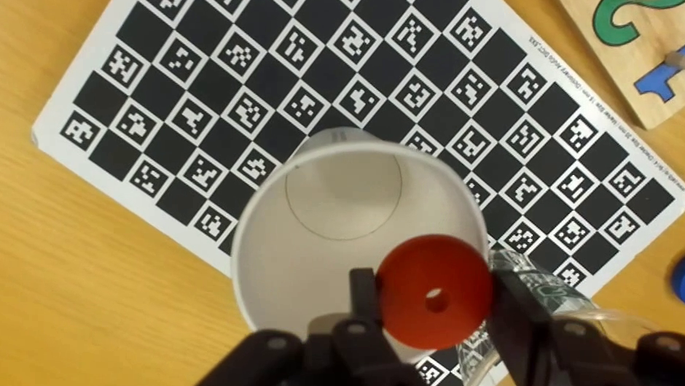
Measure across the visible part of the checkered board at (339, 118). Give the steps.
Real size ≈ 29.9 cm
Edge pixels: (48, 102), (635, 135)
Apparent size = √((635 − 48)² + (135 − 102)²) = 588 px
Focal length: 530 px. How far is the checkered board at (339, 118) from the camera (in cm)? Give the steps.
Depth = focal length × real size / apparent size = 530 × 29.9 / 588 = 27.0 cm
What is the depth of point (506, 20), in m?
0.259
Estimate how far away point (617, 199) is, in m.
0.295
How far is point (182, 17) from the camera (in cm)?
25.2
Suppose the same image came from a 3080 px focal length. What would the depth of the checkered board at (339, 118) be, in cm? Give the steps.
Depth = focal length × real size / apparent size = 3080 × 29.9 / 588 = 156.6 cm
